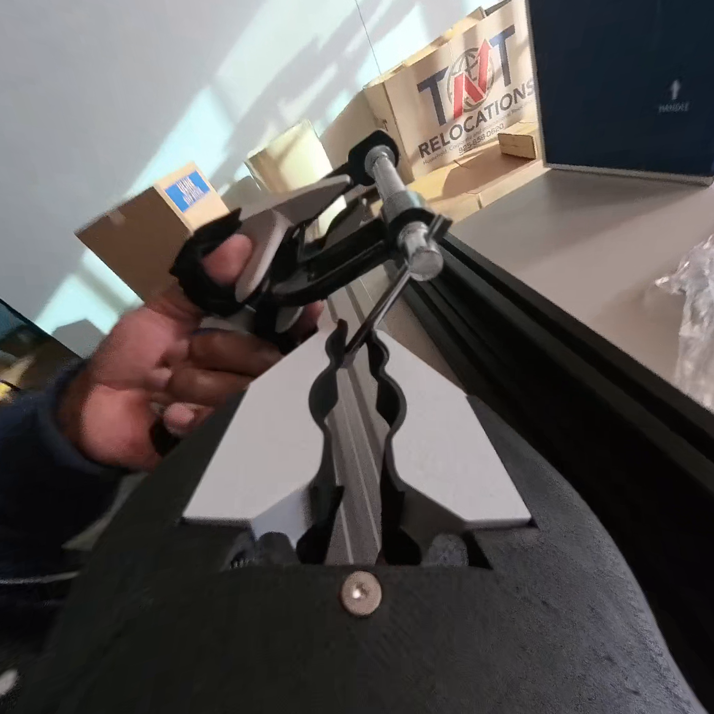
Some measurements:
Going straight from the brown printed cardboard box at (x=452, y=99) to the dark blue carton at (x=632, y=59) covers 2.477 m.
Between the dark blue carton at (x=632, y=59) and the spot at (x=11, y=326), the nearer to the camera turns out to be the dark blue carton at (x=632, y=59).
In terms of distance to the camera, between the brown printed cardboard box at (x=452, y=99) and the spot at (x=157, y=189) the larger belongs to the brown printed cardboard box at (x=452, y=99).
